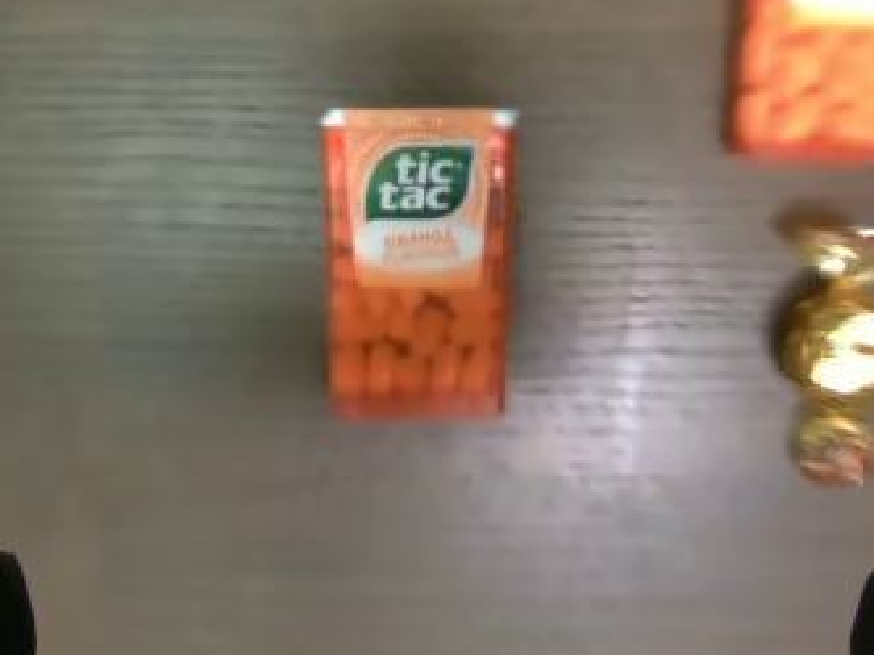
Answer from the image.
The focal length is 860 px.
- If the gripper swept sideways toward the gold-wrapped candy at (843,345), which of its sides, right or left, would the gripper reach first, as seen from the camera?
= left
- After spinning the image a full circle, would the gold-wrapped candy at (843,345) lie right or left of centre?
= right
